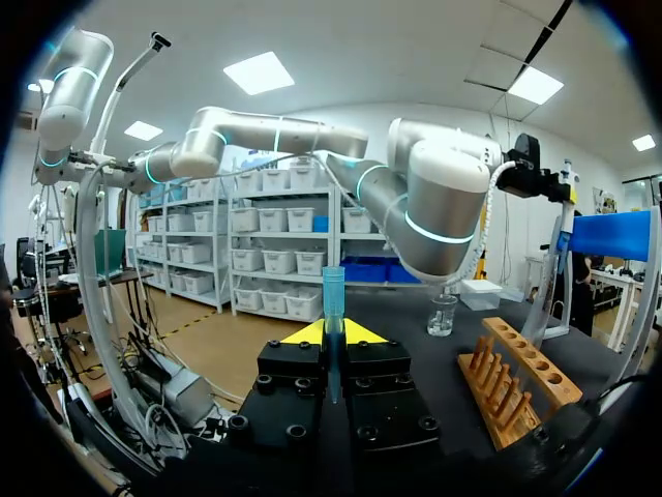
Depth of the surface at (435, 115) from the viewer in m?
approx. 2.19m
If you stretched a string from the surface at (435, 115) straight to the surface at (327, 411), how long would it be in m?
approx. 2.95m
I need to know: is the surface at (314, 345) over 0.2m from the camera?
no
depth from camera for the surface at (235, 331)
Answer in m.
approx. 1.85m
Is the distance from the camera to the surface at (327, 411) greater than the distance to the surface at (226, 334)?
no
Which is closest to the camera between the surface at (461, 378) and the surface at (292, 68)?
the surface at (461, 378)
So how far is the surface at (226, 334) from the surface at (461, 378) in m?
approx. 2.07m
